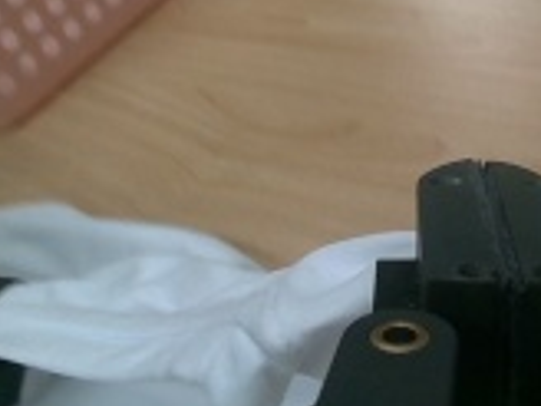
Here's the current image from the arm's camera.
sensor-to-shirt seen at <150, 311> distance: 220 mm
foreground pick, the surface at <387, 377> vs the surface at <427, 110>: The surface at <387, 377>
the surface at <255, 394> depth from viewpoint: 177 mm
